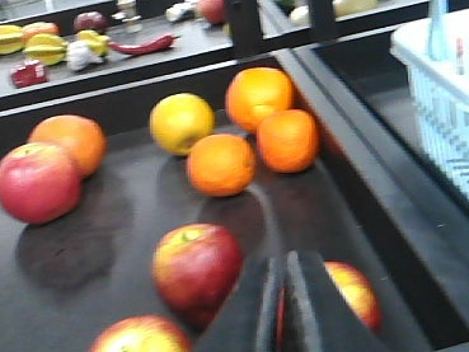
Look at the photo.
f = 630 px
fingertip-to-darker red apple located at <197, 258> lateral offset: left: 5.9 centimetres
